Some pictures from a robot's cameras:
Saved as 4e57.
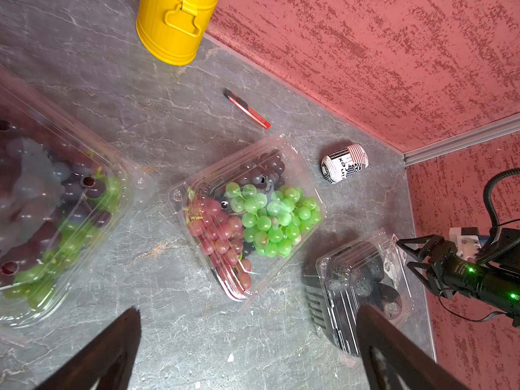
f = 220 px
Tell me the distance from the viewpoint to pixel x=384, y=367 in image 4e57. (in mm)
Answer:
approximately 83 mm
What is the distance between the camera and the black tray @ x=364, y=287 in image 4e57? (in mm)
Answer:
approximately 370 mm
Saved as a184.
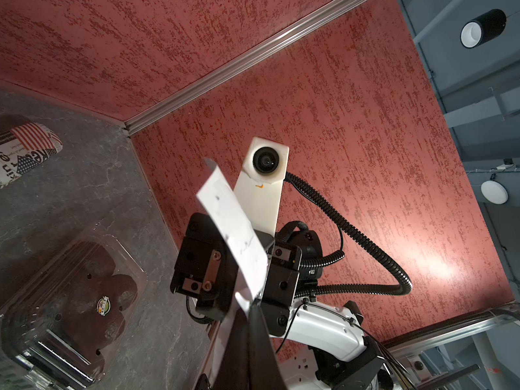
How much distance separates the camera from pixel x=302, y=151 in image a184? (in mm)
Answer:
approximately 740 mm
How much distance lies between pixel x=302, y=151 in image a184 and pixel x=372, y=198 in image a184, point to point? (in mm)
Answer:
approximately 272 mm
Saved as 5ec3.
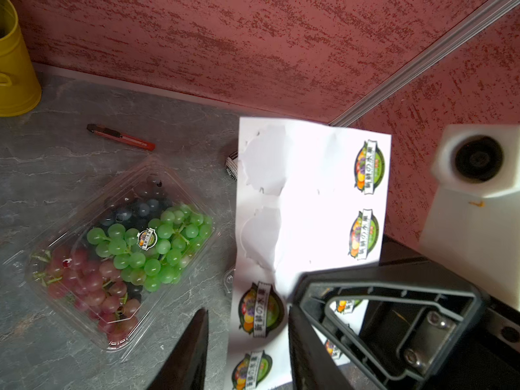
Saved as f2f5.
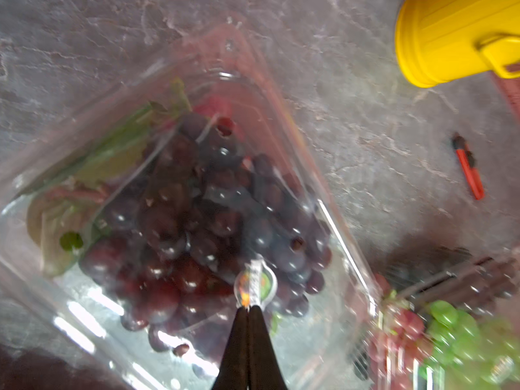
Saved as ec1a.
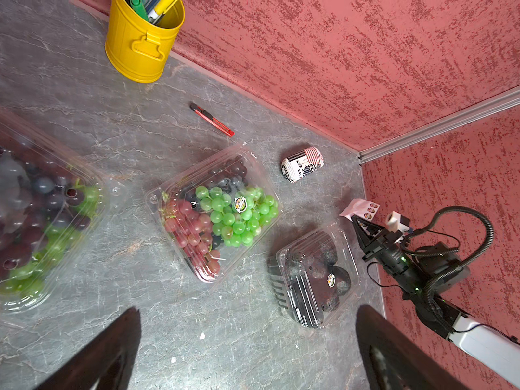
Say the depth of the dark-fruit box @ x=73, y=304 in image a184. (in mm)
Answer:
approximately 279 mm
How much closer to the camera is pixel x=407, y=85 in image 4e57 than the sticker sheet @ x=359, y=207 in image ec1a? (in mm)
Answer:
128 mm
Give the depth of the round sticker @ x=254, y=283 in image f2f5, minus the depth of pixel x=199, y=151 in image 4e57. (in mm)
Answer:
-226 mm
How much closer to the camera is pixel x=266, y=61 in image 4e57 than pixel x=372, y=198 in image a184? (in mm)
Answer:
274 mm
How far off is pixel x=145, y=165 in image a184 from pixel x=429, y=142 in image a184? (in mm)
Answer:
approximately 951 mm
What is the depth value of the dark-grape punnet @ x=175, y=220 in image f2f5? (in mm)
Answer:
approximately 100 mm
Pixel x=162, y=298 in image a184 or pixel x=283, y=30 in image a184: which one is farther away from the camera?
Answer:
pixel x=283, y=30 in image a184
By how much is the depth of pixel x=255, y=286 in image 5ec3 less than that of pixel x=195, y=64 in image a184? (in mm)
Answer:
535 mm
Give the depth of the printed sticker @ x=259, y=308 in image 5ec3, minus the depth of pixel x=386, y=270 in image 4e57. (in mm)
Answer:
-350 mm
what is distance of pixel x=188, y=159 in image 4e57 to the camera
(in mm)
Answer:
approximately 317 mm
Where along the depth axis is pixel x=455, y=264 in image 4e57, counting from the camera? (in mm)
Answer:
approximately 429 mm
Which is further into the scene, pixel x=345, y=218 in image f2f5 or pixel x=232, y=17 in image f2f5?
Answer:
pixel x=345, y=218 in image f2f5
